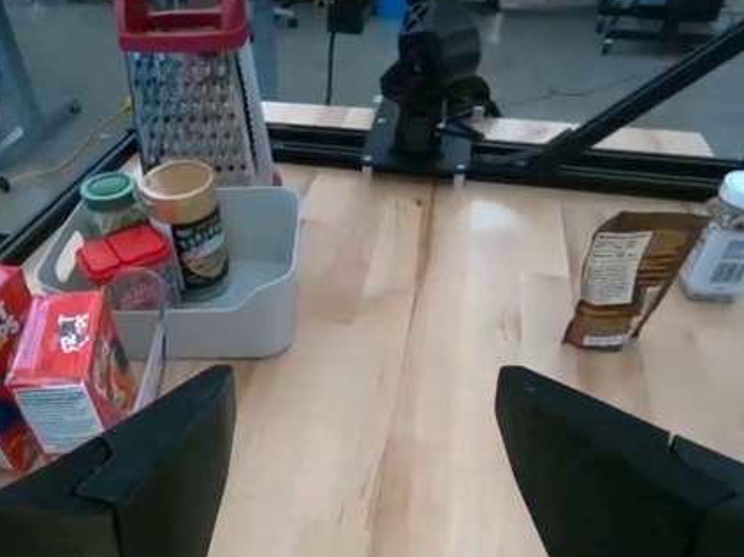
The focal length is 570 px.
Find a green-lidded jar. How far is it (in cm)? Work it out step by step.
Pixel: (108, 188)
Edges: (89, 210), (136, 194)
Size in pixels = sqrt((136 - 89)^2 + (210 - 194)^2) = 50 px
Physical size ≈ 3.8 cm
Distance from the camera = focal length * physical size / size in pixels = 570 * 3.8 / 50 = 43.3 cm
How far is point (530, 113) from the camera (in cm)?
295.1
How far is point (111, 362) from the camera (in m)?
0.343
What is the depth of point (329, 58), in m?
3.254
